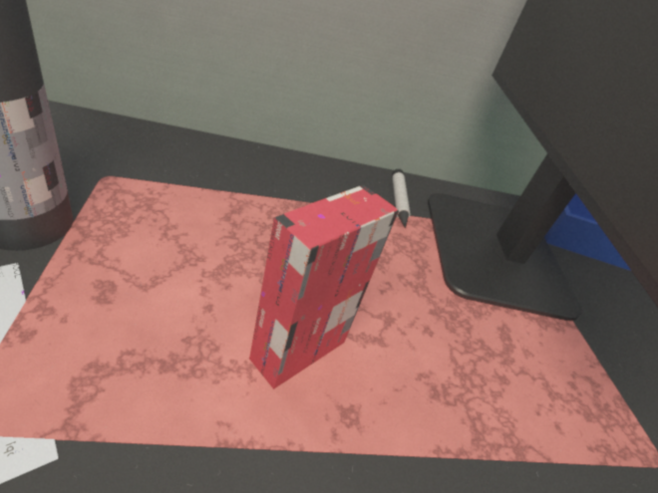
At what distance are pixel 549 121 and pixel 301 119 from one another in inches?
19.71

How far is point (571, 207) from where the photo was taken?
2.366 ft

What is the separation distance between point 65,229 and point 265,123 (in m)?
0.540

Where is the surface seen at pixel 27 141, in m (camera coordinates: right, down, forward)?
(-0.264, -0.091, 0.351)

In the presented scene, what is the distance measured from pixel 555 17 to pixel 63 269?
2.158 feet

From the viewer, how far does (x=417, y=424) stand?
36.8 centimetres

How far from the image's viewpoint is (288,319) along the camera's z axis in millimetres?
302

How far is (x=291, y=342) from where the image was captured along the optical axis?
0.323 m

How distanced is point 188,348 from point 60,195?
0.688 feet

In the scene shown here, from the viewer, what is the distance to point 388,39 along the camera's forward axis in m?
0.786

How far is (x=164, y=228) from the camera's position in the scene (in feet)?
1.572

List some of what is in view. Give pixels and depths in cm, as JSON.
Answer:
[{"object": "marker", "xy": [401, 196], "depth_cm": 61.7}, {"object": "box", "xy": [316, 279], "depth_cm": 28.7}, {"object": "monitor", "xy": [600, 132], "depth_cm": 42.7}]

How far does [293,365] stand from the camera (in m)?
0.356

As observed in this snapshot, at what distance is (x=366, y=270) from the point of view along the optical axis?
1.112 ft

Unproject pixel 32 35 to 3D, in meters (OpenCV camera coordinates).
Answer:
(-0.243, -0.173, 0.329)
